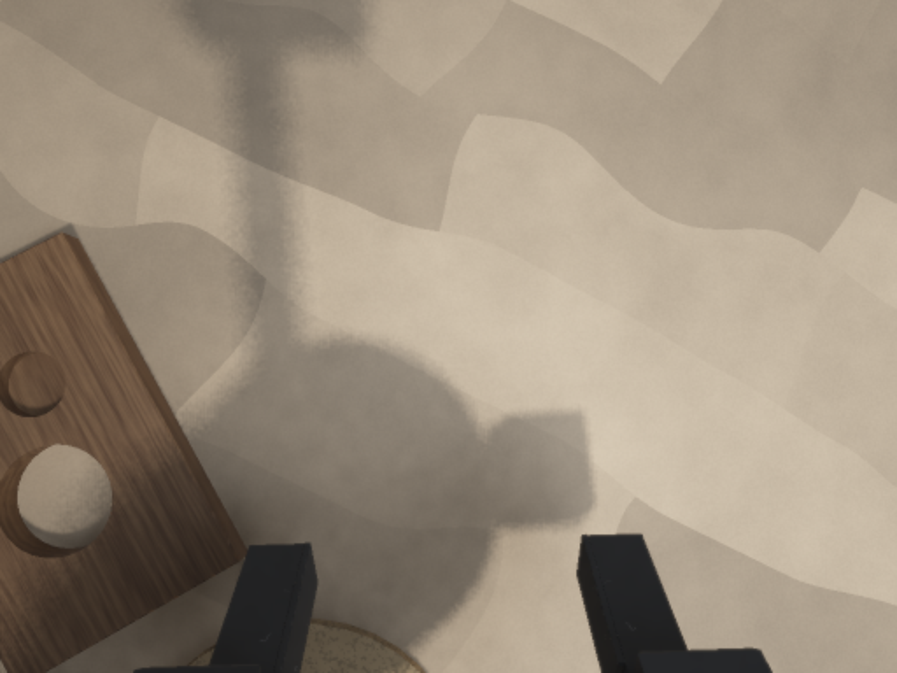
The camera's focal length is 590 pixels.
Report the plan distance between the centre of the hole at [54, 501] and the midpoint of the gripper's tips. 10.9 cm.
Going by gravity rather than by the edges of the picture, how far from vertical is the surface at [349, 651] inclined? 90°.
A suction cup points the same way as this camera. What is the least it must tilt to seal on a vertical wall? 85°.
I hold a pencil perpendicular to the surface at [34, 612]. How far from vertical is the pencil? 0°.
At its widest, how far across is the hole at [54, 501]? 3.1 cm.
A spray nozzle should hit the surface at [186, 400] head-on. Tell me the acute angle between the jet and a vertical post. 0°.
